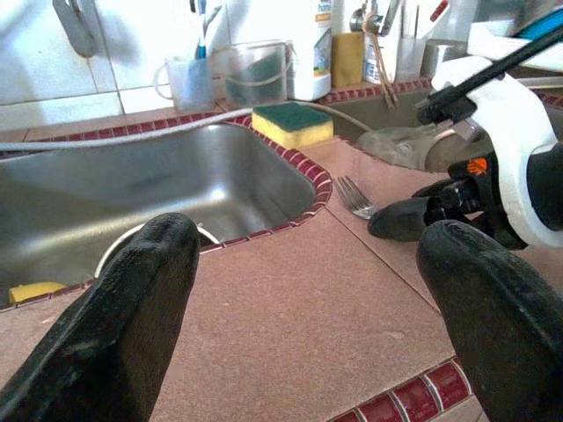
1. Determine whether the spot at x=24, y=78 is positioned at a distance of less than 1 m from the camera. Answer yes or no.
Yes.
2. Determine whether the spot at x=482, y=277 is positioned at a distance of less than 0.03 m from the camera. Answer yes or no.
No.
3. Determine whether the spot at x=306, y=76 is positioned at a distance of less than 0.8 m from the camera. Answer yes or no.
Yes.
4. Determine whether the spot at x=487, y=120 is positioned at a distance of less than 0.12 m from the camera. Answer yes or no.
No.
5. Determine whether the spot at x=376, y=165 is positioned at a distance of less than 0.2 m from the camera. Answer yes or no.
No.
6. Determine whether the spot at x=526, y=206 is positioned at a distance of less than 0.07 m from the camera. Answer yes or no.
No.
